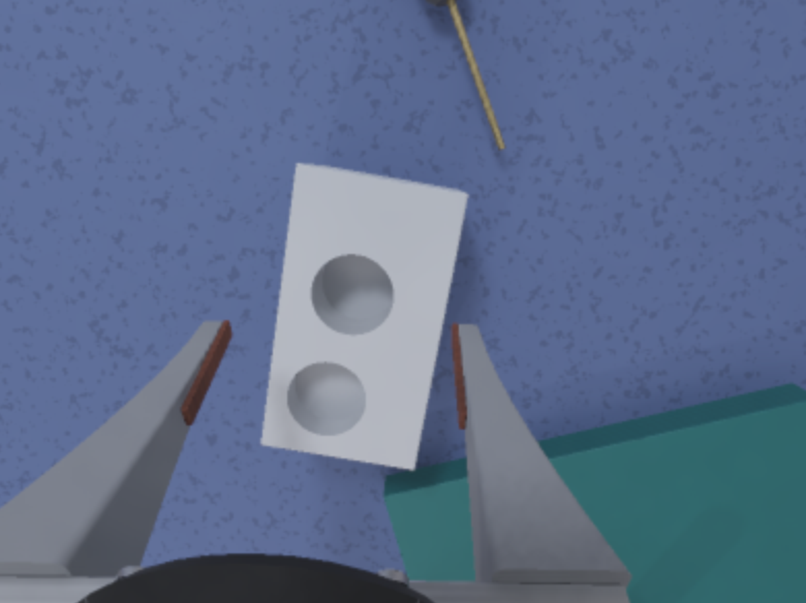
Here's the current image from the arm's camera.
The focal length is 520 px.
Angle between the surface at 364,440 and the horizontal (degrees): 0 degrees
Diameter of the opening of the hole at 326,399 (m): 0.03m
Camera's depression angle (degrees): 76 degrees
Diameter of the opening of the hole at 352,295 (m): 0.03m
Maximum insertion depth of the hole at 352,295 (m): 0.02m
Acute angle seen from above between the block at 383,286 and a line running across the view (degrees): 80 degrees
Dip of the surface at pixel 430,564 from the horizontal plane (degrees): 0 degrees
